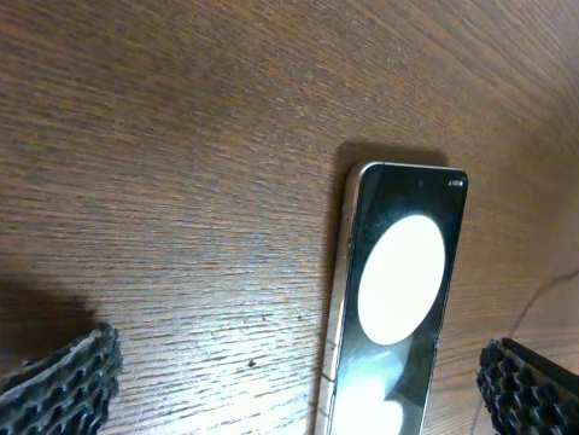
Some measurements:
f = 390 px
the spot at x=264, y=245 depth - 13 cm
depth order the spot at x=180, y=77 vs the spot at x=305, y=226 - farther - the spot at x=305, y=226
closer to viewer the spot at x=140, y=196 vs the spot at x=572, y=163 - the spot at x=140, y=196
real distance the spot at x=572, y=163 to the spot at x=180, y=77 - 29 cm
